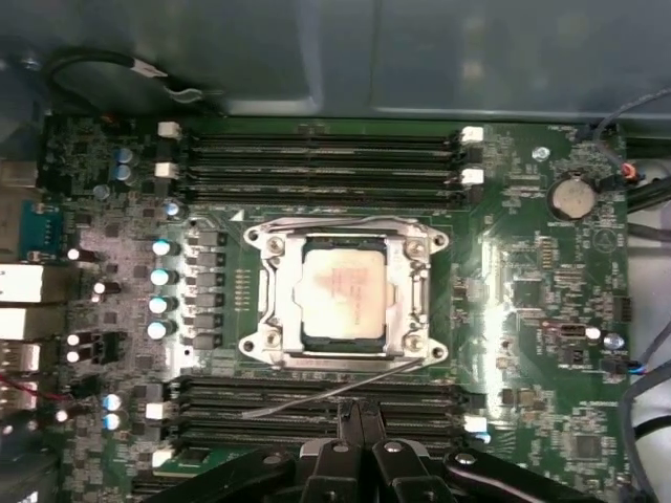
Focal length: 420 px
<question>is the spot at x=586, y=202 further away than 10 centimetres from cam</question>
<answer>Yes</answer>
<question>Depth reading at the spot at x=107, y=429? No need to be exact. Write numbers in words.</question>
<answer>Twenty-one centimetres</answer>
<question>Please determine how far apart the spot at x=666, y=188 and the spot at x=618, y=245 are. No need to be exact. Write numbers in words.</question>
<answer>Five centimetres</answer>
<question>i need the depth for the spot at x=377, y=87
No need to be exact. Write numbers in words.</question>
<answer>Nineteen centimetres</answer>
<question>Work out how far the spot at x=49, y=366 is from the camera's viewpoint. No need to be exact. Write numbers in words.</question>
<answer>Twenty centimetres</answer>
